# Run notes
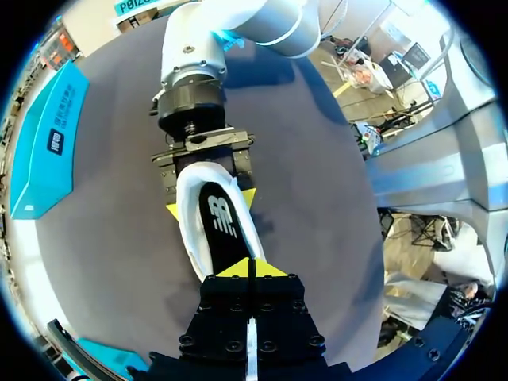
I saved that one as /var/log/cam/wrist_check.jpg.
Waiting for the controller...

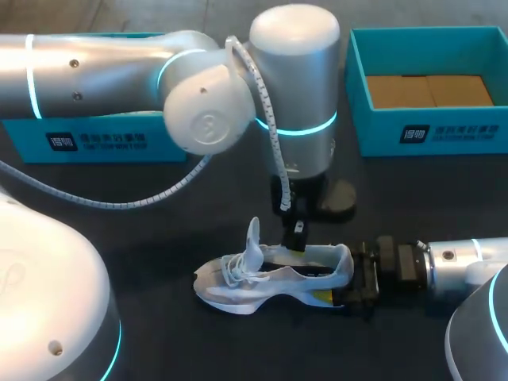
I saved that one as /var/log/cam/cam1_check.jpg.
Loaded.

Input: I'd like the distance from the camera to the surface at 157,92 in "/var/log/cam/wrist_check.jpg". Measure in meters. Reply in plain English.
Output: 0.259 metres from the camera.
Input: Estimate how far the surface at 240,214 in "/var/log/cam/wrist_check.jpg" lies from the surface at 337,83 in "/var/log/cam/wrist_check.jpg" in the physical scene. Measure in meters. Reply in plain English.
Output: It's about 1.837 metres.
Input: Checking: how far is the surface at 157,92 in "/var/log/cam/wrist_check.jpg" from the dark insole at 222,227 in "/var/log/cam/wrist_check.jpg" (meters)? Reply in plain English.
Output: Looks like 0.302 metres.
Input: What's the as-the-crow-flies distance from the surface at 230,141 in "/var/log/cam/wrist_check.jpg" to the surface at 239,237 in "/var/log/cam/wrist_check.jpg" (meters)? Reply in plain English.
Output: Straight line: 0.121 metres.
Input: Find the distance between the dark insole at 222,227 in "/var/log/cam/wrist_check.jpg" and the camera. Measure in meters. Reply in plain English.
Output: That's 0.216 metres.
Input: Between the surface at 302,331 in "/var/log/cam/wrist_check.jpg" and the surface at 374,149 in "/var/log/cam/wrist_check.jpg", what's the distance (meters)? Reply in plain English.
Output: Roughly 0.855 metres.
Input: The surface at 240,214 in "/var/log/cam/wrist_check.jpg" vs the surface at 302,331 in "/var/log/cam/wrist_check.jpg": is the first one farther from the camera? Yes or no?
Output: yes
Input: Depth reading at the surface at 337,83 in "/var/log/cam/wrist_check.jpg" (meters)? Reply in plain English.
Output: Close to 1.290 metres.
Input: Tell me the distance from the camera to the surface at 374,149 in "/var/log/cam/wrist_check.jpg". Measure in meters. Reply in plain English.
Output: I'd say 0.629 metres.
